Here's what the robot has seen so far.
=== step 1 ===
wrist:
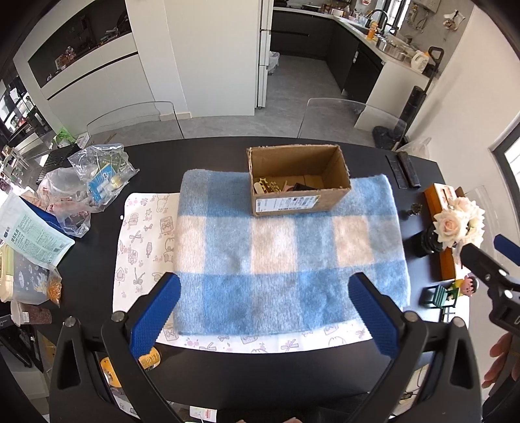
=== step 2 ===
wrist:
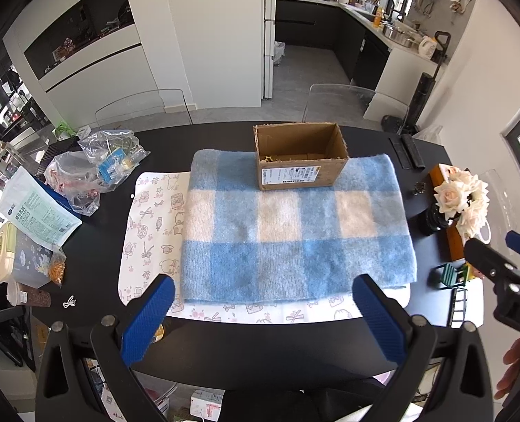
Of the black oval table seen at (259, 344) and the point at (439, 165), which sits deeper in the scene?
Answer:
The point at (439, 165) is further away.
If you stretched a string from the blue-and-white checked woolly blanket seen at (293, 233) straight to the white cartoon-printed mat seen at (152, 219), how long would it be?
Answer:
0.377 meters
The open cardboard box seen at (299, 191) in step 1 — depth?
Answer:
Approximately 0.354 meters.
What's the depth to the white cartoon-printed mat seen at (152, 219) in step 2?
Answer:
Its depth is about 0.529 meters.
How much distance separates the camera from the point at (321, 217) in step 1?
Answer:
I'd estimate 0.477 meters.
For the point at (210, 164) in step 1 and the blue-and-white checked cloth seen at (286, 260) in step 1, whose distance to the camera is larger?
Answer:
The point at (210, 164) in step 1.
